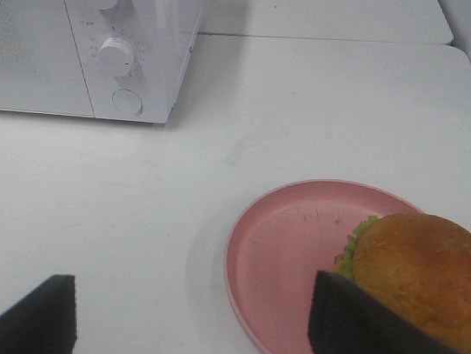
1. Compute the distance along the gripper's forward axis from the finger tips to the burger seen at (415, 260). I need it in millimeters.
around 155 mm
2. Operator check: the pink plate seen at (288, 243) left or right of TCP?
right
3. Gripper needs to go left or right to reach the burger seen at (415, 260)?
right
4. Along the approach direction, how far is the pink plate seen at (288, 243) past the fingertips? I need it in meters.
around 0.277 m
